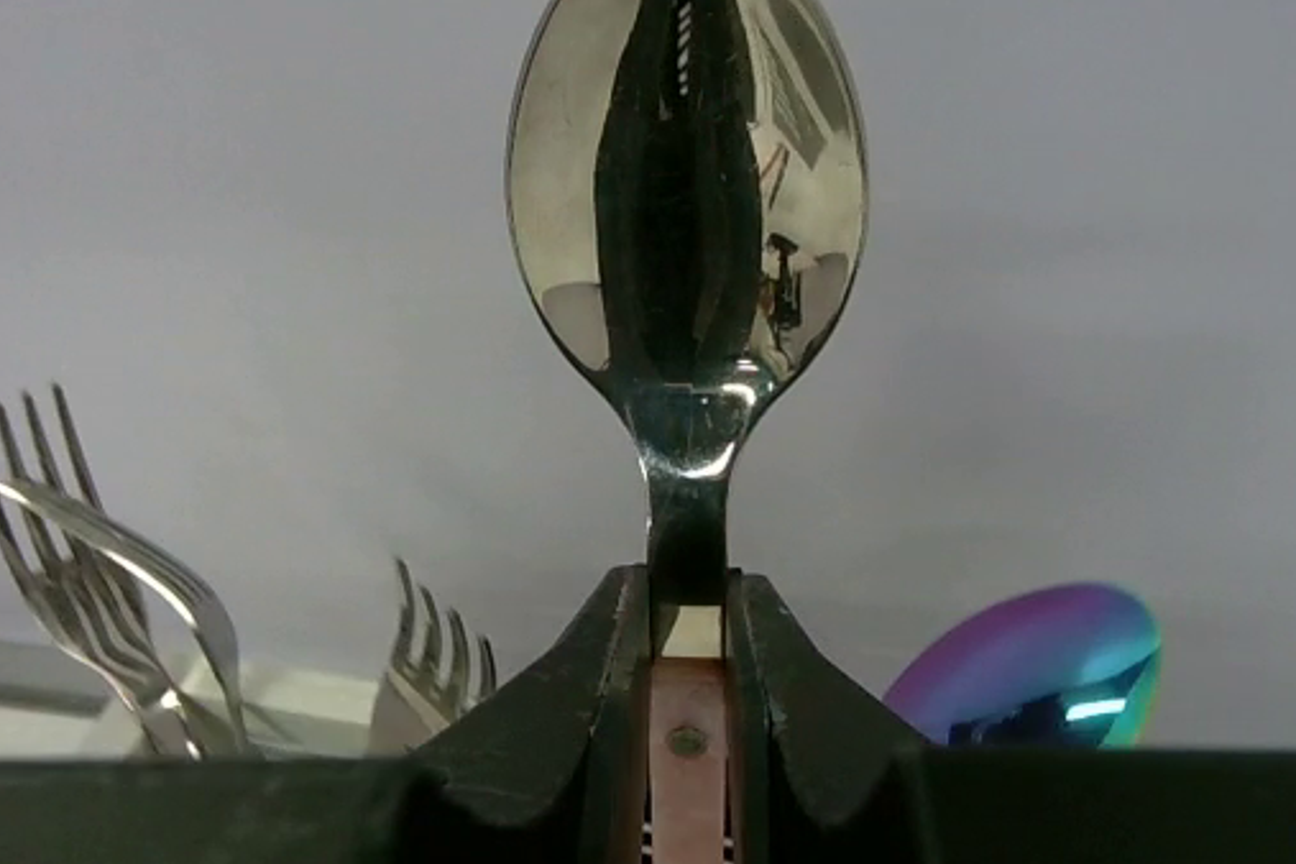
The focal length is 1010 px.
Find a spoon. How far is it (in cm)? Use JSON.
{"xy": [686, 144], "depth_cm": 10.0}
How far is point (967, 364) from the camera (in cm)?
23.5
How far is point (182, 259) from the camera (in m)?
0.264
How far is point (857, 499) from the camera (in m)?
0.276
